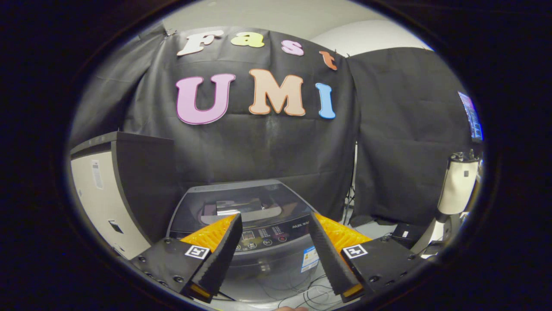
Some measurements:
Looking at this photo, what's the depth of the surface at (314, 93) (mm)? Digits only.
793

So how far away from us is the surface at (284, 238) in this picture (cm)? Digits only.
23.6

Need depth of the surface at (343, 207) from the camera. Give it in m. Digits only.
1.081

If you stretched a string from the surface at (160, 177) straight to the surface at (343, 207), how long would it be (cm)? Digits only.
126.3

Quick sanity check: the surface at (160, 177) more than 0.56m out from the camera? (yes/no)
no

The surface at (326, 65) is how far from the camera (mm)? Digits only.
850

